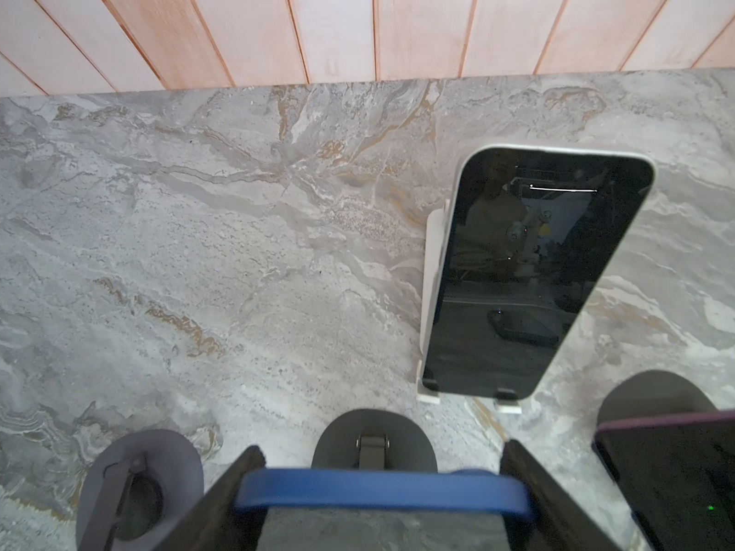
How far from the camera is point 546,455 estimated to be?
0.19m

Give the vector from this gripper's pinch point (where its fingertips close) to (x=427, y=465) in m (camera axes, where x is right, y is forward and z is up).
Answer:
(0.036, 0.103, -0.062)

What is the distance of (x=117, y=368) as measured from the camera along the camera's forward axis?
0.23 metres

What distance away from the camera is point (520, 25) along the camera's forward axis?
0.25 metres

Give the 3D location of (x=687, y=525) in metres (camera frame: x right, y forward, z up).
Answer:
(0.158, 0.141, -0.115)

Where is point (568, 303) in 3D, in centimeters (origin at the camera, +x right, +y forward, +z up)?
(9.6, 14.2, -1.3)

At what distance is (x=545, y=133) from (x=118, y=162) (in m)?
0.38

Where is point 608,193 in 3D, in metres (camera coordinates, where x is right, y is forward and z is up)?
(0.089, 0.111, 0.028)

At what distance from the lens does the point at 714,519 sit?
131 millimetres

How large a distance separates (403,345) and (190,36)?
0.964 ft

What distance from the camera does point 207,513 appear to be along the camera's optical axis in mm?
68

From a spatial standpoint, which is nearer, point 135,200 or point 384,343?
point 384,343

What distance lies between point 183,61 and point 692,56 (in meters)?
0.45

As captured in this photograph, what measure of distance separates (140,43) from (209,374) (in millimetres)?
266

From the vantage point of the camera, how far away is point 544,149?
0.11m

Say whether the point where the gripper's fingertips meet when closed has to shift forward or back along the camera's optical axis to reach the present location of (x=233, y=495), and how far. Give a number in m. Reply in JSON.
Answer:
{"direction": "back", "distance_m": 0.020}

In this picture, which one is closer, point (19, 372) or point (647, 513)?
point (647, 513)

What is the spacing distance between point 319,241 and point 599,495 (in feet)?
0.82

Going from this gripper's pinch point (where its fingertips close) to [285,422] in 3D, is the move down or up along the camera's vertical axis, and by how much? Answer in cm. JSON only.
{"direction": "down", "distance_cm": 4.1}

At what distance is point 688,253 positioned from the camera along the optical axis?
22.5cm

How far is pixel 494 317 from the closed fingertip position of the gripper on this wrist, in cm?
9.3

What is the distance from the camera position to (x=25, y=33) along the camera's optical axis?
27.2cm

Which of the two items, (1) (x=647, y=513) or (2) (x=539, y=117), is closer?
(1) (x=647, y=513)

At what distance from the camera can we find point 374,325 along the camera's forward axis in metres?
0.23

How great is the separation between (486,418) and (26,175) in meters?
0.43

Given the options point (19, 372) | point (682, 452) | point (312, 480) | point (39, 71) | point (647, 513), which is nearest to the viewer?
point (312, 480)

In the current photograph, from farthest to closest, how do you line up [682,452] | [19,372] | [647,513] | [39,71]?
[39,71]
[19,372]
[647,513]
[682,452]
